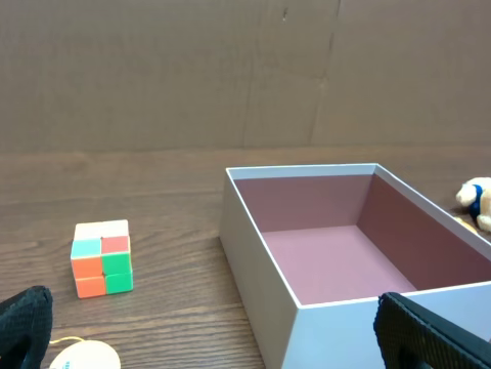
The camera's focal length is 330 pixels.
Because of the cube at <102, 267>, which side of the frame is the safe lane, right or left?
right
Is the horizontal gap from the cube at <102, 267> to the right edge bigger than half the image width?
yes
